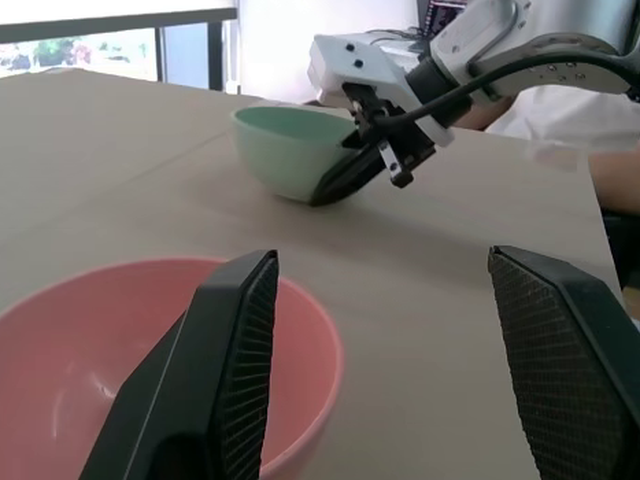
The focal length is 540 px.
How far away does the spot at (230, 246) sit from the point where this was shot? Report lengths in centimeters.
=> Somewhere near 39 cm.
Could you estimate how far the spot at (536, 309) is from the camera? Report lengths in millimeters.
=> Approximately 81 mm.
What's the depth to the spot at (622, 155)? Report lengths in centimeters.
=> 81 cm.
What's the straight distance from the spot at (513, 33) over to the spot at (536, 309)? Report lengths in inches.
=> Around 11 in.
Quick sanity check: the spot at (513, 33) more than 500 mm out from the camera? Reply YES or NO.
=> NO
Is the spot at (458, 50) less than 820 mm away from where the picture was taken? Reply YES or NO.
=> YES
